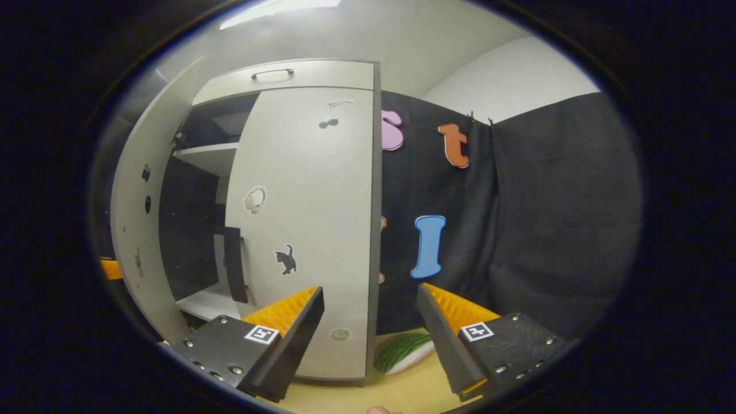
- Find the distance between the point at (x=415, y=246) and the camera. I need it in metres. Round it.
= 0.72
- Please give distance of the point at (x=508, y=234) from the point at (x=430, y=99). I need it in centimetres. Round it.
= 173
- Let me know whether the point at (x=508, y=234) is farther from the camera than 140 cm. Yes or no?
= no
